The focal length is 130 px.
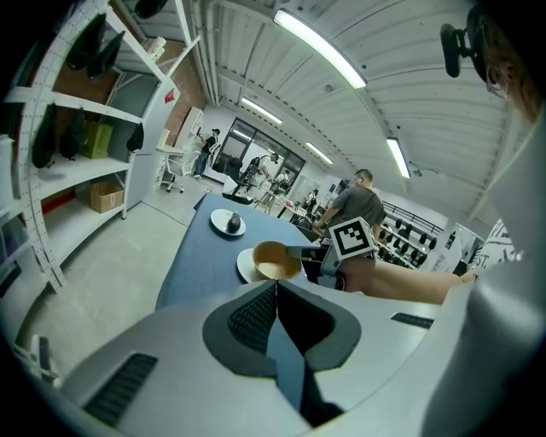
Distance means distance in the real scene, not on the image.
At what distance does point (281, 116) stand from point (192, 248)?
433.1cm

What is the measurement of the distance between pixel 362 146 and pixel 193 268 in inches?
153.37

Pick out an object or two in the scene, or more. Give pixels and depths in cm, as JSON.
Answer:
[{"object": "bowl", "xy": [275, 260], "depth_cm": 31.2}]

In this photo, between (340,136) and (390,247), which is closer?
(390,247)

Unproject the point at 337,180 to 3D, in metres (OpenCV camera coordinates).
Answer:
(2.558, -1.449, 4.756)

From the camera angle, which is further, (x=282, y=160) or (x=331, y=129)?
(x=282, y=160)

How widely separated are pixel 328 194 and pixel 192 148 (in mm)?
5191

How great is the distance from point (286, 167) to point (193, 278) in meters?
5.267

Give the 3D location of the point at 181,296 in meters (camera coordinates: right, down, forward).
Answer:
(-0.141, 0.122, 0.154)

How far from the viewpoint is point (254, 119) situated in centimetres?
419.0

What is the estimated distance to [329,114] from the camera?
2.244 m

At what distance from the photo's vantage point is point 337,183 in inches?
188.21

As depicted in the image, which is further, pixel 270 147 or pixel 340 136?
pixel 270 147

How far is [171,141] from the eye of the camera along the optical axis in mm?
2356

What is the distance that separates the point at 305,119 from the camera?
2897mm

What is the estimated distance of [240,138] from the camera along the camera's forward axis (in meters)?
4.436

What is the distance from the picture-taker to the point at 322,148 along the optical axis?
12.388 feet

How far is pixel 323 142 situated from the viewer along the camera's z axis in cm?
334.0
